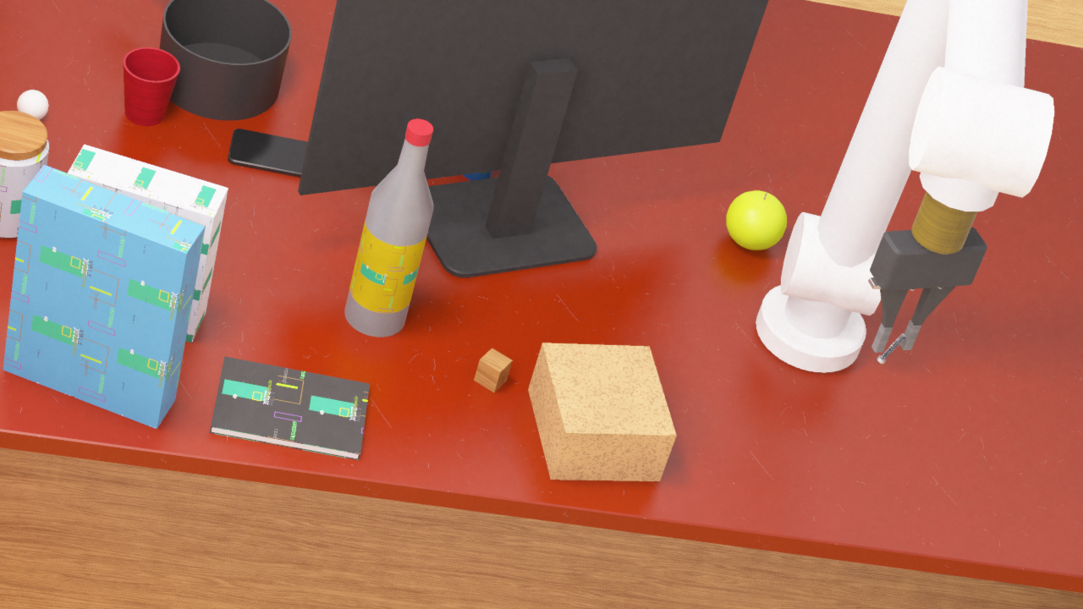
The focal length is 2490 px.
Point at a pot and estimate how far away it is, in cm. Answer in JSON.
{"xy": [226, 56], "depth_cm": 338.7}
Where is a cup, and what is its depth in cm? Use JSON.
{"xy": [148, 85], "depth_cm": 318.9}
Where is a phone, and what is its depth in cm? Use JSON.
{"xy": [267, 152], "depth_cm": 324.9}
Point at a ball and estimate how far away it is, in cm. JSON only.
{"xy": [33, 103], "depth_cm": 317.7}
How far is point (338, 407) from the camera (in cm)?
293.1
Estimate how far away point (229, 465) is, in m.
2.85
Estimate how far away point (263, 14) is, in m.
3.36
